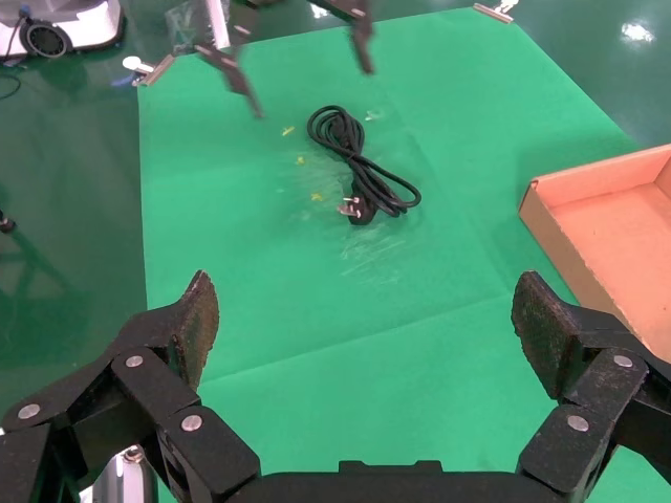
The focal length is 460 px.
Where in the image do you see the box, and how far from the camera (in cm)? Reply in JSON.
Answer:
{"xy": [661, 252], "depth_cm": 45.9}

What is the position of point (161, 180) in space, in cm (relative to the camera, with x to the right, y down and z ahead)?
(-20.1, -8.2, 52.8)

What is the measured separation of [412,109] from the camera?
61.1 centimetres

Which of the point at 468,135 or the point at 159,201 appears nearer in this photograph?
the point at 159,201

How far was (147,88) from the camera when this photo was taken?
645 millimetres

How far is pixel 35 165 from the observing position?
164.5 cm

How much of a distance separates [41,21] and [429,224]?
7.242 feet

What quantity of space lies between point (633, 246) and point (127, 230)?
1412 mm

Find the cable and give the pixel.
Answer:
(359, 174)

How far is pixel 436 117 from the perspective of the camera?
1.970ft

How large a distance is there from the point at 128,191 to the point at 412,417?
1490 mm

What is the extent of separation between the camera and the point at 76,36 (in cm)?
205.6

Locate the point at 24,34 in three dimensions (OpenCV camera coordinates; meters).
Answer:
(-1.323, -0.927, 1.931)

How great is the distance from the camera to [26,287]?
4.354 feet

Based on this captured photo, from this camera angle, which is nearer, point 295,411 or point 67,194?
point 295,411

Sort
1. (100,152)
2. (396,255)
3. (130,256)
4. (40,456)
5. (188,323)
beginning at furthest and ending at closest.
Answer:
1. (100,152)
2. (130,256)
3. (396,255)
4. (188,323)
5. (40,456)

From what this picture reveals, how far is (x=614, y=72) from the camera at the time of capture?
1846 millimetres

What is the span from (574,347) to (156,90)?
2.168 feet

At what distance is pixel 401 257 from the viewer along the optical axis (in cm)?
46.1
